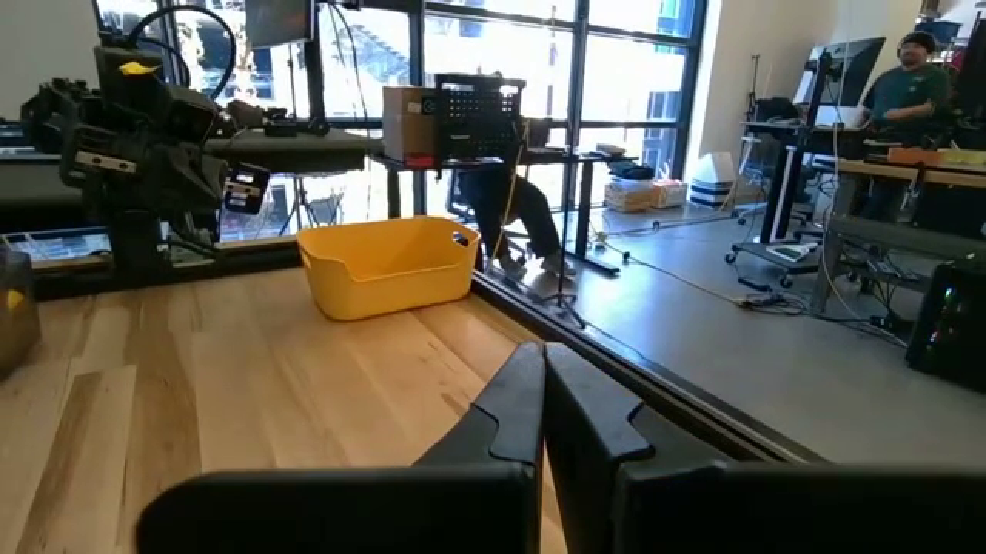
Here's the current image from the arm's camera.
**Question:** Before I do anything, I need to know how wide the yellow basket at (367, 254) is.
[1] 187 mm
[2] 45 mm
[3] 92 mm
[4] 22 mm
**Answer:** 1

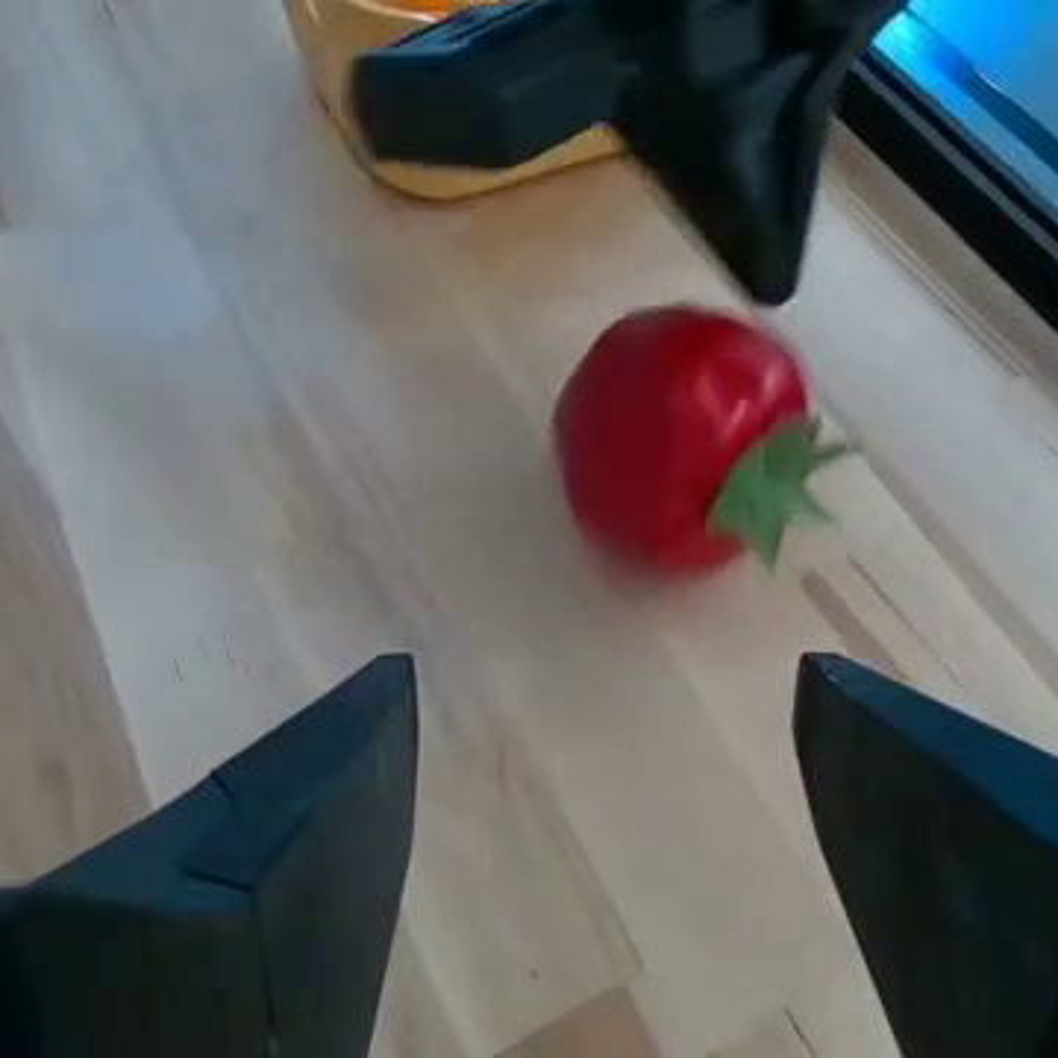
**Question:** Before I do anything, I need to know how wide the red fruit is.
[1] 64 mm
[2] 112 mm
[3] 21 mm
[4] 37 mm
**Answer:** 1

